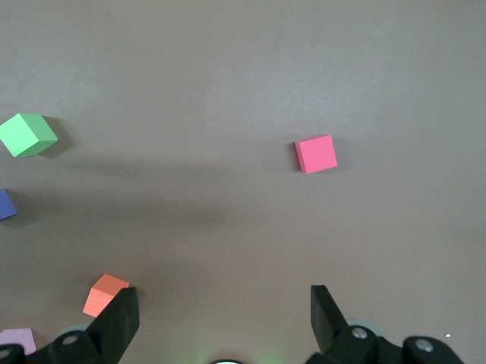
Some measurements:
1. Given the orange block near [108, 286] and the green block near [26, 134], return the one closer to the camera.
The green block is in front.
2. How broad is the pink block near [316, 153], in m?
Around 0.07 metres across.
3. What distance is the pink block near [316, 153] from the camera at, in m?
I'd estimate 0.55 metres.
